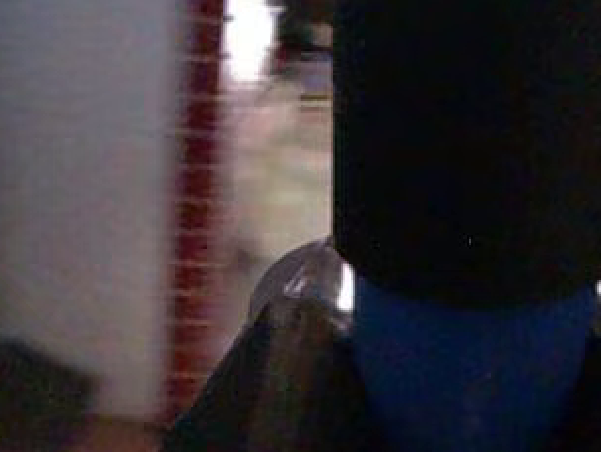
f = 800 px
<question>Say whether the point at (497, 431) is located less than 20 centimeters from the camera that shot this.</question>
<answer>Yes</answer>
<question>Find the distance between the point at (239, 158) and the camera. I need it in centimetres. Use a full sentence.</question>
<answer>From the viewpoint of this photo, the point at (239, 158) is 108.5 centimeters away.</answer>
<question>The point at (263, 377) — depth in centimetres? Use a full sentence.</question>
<answer>The point at (263, 377) sits 6.5 centimeters from the camera.</answer>
<question>Let me know the depth of the point at (194, 170). I need it in centimetres. Use a full sentence.</question>
<answer>The point at (194, 170) has a depth from the camera of 99.4 centimeters.</answer>
<question>Depth of the point at (95, 46) from the viewer in centimetres? Use a full sentence.</question>
<answer>The camera sees the point at (95, 46) at a depth of 96.5 centimeters.</answer>
<question>Depth of the point at (203, 273) from the viewer in centimetres? Use a full sentence.</question>
<answer>The depth of the point at (203, 273) is 104.4 centimeters.</answer>
<question>Find the depth of the point at (79, 81). I need it in centimetres. Use a full sentence.</question>
<answer>The image puts the point at (79, 81) at a depth of 98.5 centimeters.</answer>
